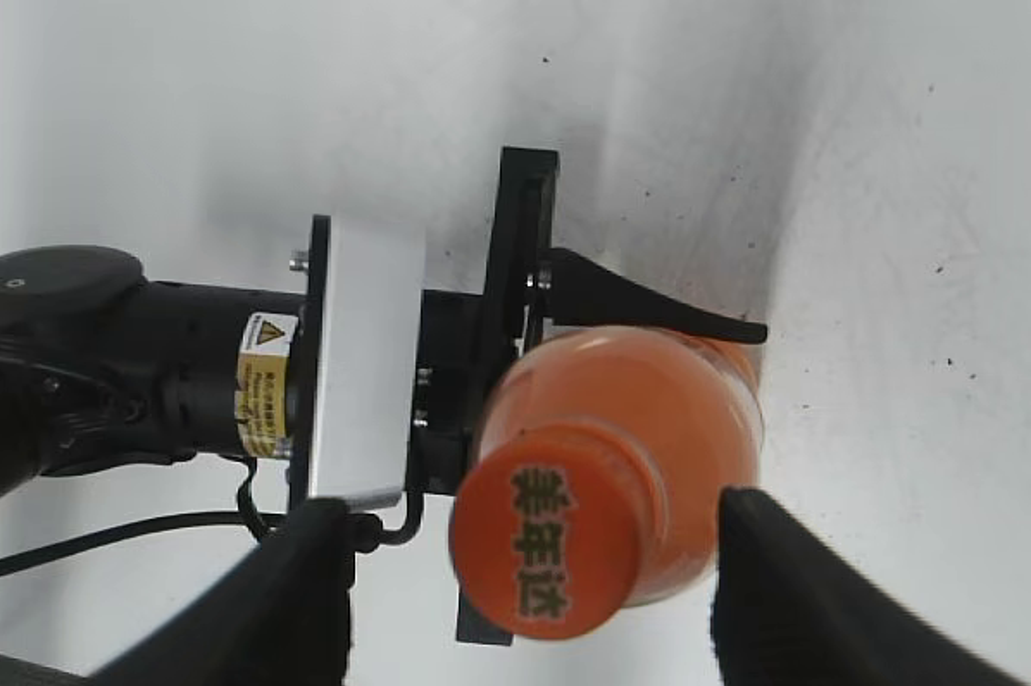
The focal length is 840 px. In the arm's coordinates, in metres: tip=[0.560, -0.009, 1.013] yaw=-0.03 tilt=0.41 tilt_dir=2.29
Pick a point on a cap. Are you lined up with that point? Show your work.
Cap: at (542, 533)
Going straight down, the gripper lands at: (533, 559)
Offset right in the picture ≈ 0.001 m
Offset up in the picture ≈ 0.004 m
Picture right, in the arm's axes = (cos(yaw), sin(yaw)) = (cos(-0.03), sin(-0.03)) = (1.000, -0.030)
Picture up, in the arm's axes = (-sin(yaw), cos(yaw)) = (0.030, 1.000)
Move = offset right × picture right + offset up × picture up = 0.001 × (1.000, -0.030) + 0.004 × (0.030, 1.000) = (0.001, 0.004) m
Target = tip + move = (0.560, -0.009) + (0.001, 0.004) = (0.561, -0.005) m
Distance to move = √(0.001² + 0.004²) = 0.004 m
Lined up (within 0.02 m)? 0.004 < 0.02, so yes
